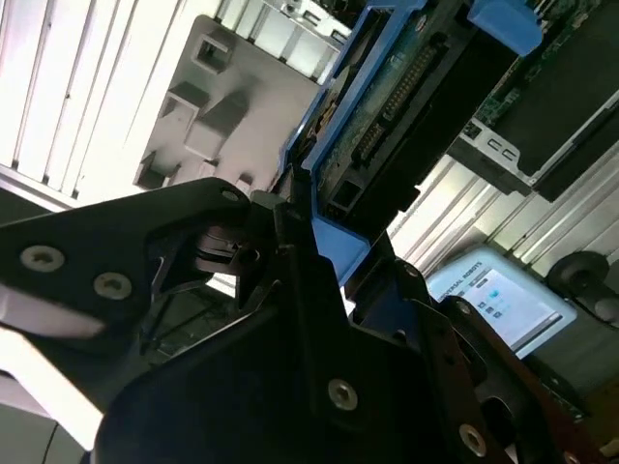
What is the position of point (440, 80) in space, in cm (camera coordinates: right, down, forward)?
(3.8, -4.3, 10.9)

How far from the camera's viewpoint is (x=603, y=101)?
0.282 m

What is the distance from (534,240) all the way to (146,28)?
1.831 feet

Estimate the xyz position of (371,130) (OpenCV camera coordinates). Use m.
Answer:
(0.021, -0.032, 0.123)

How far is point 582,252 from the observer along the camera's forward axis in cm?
53.7

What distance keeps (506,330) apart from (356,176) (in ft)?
1.835

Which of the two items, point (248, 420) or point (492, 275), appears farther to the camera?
point (492, 275)

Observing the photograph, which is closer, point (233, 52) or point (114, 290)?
point (114, 290)

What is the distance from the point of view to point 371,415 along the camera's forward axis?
6.3cm

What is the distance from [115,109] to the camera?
18.14 inches

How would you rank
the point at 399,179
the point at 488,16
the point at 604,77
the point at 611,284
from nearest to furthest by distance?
1. the point at 488,16
2. the point at 399,179
3. the point at 604,77
4. the point at 611,284

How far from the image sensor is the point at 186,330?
1.648m

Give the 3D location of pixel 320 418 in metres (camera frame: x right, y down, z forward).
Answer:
(0.002, 0.029, 0.059)

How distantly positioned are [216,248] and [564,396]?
2176 millimetres

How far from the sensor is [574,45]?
0.374 m

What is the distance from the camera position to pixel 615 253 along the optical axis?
0.537 m

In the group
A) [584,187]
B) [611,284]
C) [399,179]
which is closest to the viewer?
[399,179]

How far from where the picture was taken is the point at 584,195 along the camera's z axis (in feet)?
1.631

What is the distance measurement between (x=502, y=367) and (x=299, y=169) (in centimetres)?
9.5

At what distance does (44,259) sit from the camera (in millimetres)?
65

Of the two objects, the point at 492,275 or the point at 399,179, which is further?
the point at 492,275

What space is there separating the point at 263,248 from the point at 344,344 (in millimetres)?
45

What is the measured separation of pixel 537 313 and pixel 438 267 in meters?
0.162
